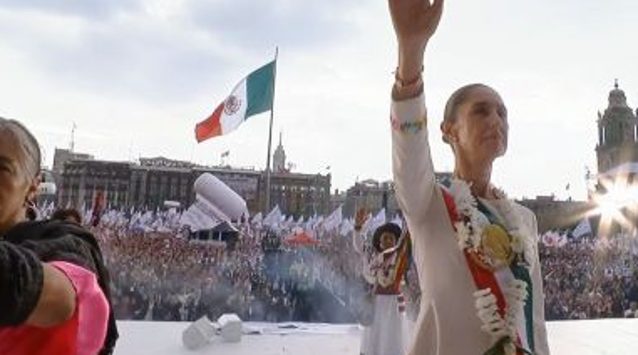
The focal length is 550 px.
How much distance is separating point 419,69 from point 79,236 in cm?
107

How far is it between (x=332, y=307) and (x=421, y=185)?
1377 centimetres

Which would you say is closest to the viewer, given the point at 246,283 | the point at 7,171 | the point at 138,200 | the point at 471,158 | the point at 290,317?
the point at 7,171

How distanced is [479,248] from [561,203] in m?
70.0

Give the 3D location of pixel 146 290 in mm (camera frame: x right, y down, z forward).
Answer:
(-4512, 2973, 15162)

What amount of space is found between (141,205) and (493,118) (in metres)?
69.4

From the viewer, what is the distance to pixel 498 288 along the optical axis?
6.28 ft

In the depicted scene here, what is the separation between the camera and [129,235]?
20.2 metres

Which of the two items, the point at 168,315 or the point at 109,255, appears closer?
the point at 168,315

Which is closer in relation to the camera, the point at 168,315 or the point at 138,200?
the point at 168,315

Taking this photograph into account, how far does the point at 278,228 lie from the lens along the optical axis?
2000 centimetres

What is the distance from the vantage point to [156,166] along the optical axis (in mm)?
72709

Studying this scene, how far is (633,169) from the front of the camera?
43.7m

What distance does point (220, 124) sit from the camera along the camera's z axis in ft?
48.0

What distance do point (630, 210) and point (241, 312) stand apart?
2688cm

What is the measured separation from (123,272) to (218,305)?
9.55 feet

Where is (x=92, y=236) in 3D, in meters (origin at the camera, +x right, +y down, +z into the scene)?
(-0.53, 0.14, 1.36)

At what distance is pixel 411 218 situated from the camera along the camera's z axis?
78.9 inches

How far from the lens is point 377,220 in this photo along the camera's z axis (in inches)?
704

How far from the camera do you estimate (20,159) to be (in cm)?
143

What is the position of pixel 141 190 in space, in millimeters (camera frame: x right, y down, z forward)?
(-21763, 1468, 70436)

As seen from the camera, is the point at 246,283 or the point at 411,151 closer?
the point at 411,151

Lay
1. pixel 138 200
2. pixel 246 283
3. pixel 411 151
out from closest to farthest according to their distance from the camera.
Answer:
1. pixel 411 151
2. pixel 246 283
3. pixel 138 200
